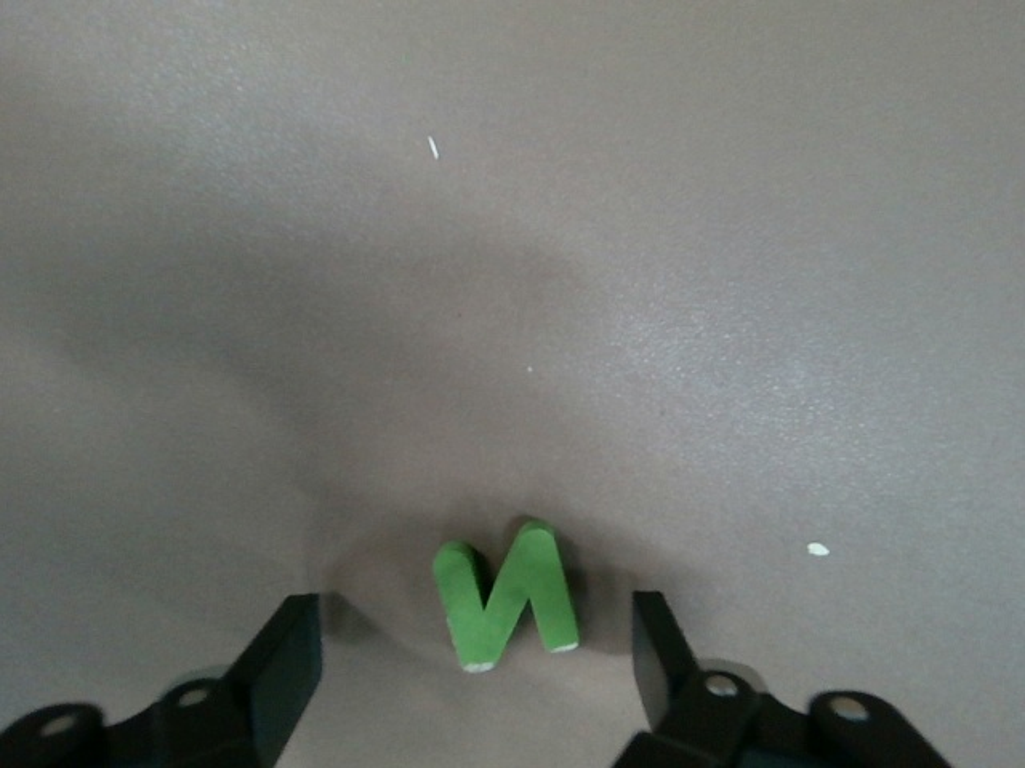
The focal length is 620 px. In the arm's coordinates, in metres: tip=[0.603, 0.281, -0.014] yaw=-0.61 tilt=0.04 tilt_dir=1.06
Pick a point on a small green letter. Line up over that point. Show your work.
Small green letter: pixel (532, 576)
Where the gripper would land: (475, 611)
Error right in the image ≈ 0.015 m
Error up in the image ≈ 0.017 m
Image right, in the arm's axes = (cos(yaw), sin(yaw)) = (cos(-0.61), sin(-0.61)) = (0.820, -0.573)
Image up, in the arm's axes = (-sin(yaw), cos(yaw)) = (0.573, 0.820)
Move = error right × image right + error up × image up = 0.015 × (0.820, -0.573) + 0.017 × (0.573, 0.820) = (0.022, 0.005) m
Goal = tip + move = (0.603, 0.281) + (0.022, 0.005) = (0.625, 0.286) m
Length of the move = √(0.022² + 0.005²) = 0.023 m
Lined up to begin with (within 0.02 m)? 0.023 ≥ 0.02, so no
